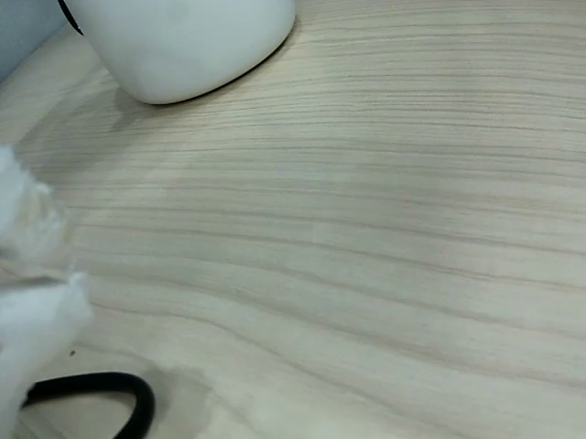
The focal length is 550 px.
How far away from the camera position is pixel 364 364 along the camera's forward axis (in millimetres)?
92

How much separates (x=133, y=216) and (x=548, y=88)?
119 millimetres

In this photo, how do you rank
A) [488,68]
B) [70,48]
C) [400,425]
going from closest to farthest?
[400,425] < [488,68] < [70,48]

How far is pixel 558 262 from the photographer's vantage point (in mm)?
90

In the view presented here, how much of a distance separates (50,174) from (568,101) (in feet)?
0.608

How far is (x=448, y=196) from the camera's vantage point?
0.111 m

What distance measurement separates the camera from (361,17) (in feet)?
0.611

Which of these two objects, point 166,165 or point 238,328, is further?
point 166,165

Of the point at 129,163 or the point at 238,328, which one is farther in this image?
the point at 129,163

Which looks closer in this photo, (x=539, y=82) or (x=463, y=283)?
(x=463, y=283)

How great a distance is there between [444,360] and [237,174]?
7.9 centimetres

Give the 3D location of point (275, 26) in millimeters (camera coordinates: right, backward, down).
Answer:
(-15, -177, -71)

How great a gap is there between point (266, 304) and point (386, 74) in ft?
0.262

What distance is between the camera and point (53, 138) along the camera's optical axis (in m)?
0.220

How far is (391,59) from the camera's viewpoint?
157 millimetres

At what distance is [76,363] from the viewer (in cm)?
11.6

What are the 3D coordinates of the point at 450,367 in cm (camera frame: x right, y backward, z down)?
(2.2, -8.5, 2.2)

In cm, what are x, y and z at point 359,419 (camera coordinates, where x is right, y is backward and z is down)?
(0.7, -8.5, 3.1)

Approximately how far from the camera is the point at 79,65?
0.951 feet

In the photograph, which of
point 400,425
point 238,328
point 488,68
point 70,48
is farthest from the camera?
point 70,48

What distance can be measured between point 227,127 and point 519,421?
0.401 feet

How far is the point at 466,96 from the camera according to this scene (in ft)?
0.434

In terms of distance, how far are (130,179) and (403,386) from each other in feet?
0.375
